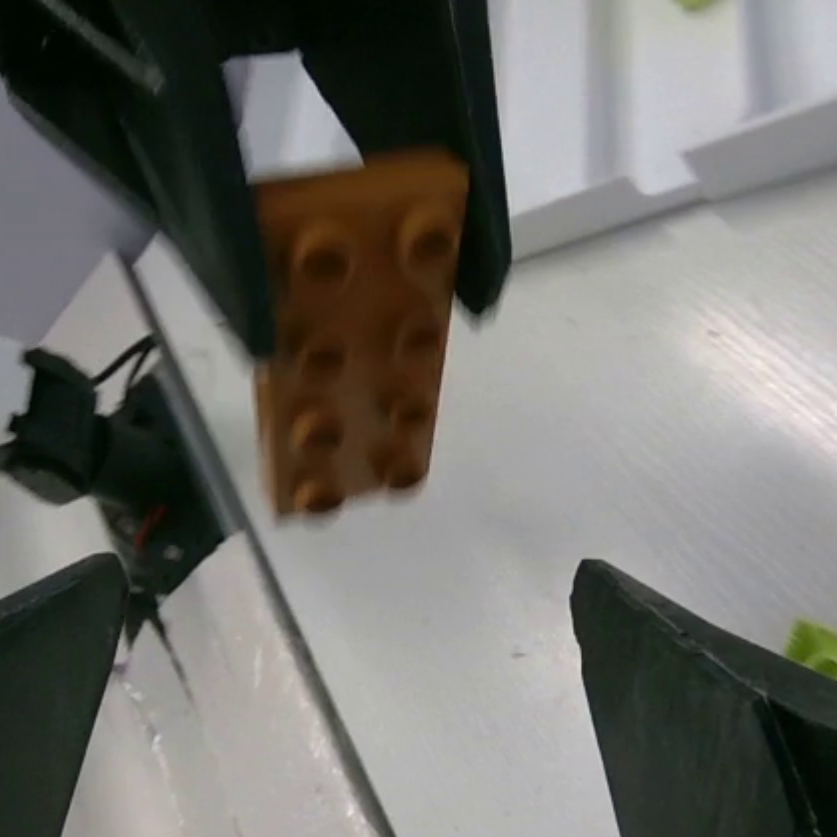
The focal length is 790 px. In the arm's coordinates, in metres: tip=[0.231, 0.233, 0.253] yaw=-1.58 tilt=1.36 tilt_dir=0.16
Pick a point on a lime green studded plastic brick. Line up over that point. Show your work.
Lime green studded plastic brick: pixel (826, 650)
Where the gripper would land: (722, 710)
Gap right in the image ≈ 0.046 m
Gap up in the image ≈ 0.013 m
Image right, in the arm's axes = (cos(yaw), sin(yaw)) = (cos(-1.58), sin(-1.58)) = (-0.009, -1.000)
Image up, in the arm's axes = (-sin(yaw), cos(yaw)) = (1.000, -0.009)
Move = gap right * image right + gap up * image up = 0.046 * (-0.009, -1.000) + 0.013 * (1.000, -0.009) = (0.013, -0.046) m
Target = tip + move = (0.231, 0.233) + (0.013, -0.046) = (0.244, 0.187) m
Length of the move = sqrt(0.013^2 + (-0.046)^2) = 0.048 m
Already lined up (within 0.02 m)? 0.048 >= 0.02, so no
